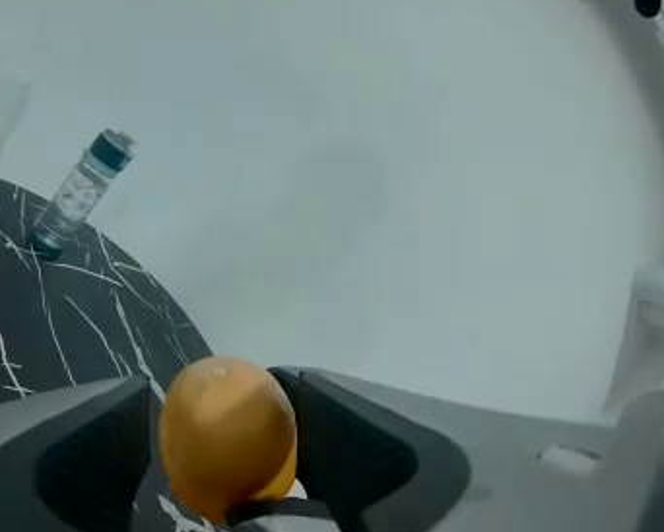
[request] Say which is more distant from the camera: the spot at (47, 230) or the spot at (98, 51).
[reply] spot at (98, 51)
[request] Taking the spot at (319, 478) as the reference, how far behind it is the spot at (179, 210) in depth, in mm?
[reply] 576
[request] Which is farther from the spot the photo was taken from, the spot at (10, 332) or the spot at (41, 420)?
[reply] spot at (10, 332)
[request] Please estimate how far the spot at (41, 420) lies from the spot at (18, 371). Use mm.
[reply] 322
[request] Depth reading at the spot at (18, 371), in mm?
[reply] 201
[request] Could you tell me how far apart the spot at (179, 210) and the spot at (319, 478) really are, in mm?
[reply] 734
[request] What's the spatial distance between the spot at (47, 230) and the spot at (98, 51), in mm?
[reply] 626
